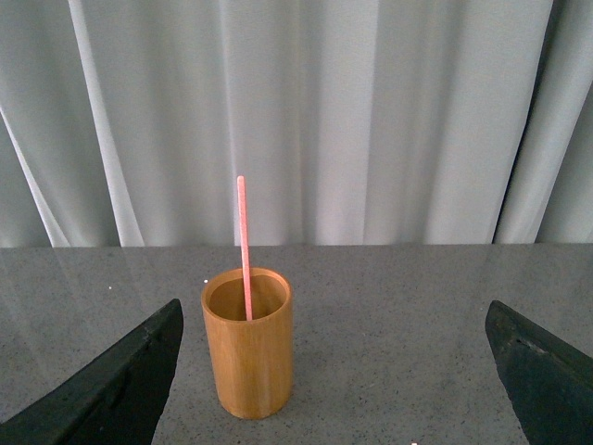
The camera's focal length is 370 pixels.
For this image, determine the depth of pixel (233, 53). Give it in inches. 18.9
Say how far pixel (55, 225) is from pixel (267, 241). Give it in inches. 14.4
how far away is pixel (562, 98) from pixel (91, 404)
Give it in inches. 25.8
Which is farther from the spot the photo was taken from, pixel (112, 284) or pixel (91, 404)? pixel (112, 284)
